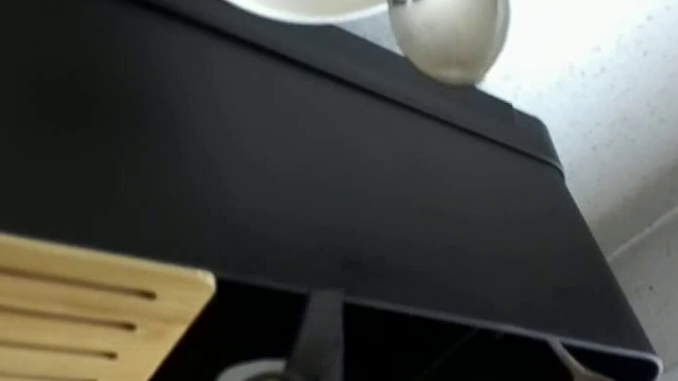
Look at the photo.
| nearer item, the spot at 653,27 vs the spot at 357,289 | The spot at 357,289 |
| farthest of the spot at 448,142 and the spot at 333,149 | The spot at 448,142 |
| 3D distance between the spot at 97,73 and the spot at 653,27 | 31 centimetres |
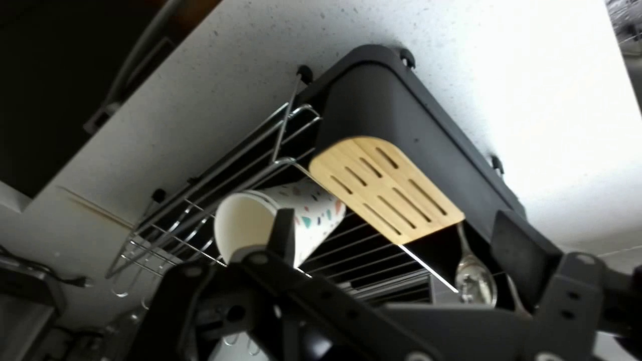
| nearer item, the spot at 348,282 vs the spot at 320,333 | The spot at 320,333 |
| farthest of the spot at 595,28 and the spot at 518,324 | The spot at 595,28 |
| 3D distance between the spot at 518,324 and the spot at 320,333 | 5 centimetres |
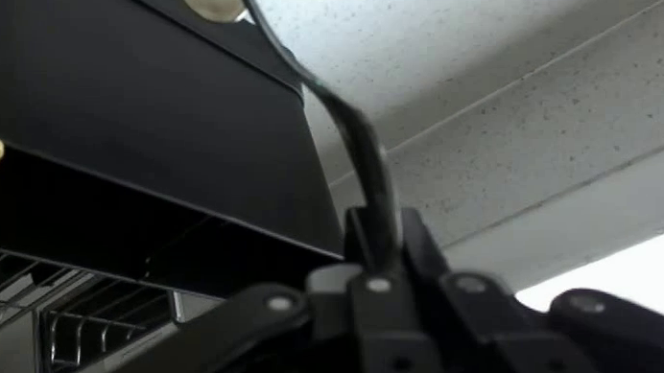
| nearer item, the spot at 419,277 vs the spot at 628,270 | The spot at 419,277 |
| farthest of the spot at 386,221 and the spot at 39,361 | The spot at 39,361 |
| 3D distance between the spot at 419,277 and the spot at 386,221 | 2 centimetres |
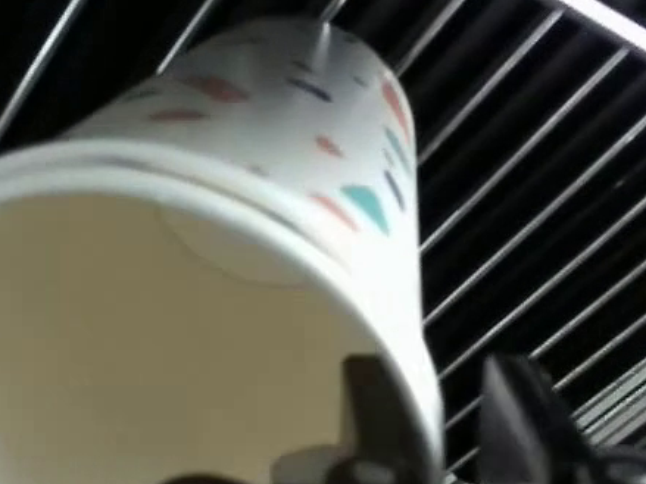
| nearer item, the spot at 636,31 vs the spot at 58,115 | The spot at 636,31 |
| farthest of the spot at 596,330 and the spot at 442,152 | The spot at 596,330 |
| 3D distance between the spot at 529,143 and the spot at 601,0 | 13 centimetres |
